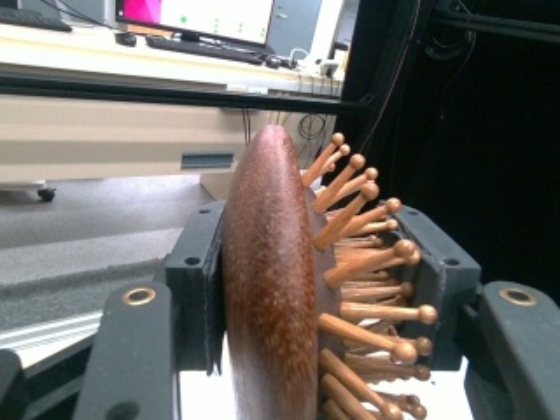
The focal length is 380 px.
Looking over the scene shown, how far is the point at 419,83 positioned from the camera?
1.297 metres

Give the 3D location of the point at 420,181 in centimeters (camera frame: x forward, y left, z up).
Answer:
(142.7, -52.1, 10.7)

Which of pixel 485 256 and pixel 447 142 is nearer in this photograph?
pixel 485 256

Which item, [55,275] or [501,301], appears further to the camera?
[55,275]

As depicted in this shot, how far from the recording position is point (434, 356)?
8.6cm

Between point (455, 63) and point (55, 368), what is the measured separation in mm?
1447

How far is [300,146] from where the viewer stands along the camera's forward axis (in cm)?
165.4

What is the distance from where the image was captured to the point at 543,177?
109.9cm

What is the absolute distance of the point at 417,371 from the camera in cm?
8.4

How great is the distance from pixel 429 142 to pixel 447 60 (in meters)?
0.277

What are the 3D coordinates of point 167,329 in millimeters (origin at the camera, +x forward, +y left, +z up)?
(64, 19, -20)

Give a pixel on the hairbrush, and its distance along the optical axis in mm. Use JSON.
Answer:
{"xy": [272, 289], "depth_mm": 72}

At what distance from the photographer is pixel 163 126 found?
1.295m

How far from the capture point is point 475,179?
4.150 ft

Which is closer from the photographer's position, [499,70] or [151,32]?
[499,70]

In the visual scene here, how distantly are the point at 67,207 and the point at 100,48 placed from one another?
830 mm

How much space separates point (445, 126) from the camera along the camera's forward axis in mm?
1340

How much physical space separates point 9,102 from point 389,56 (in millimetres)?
1142
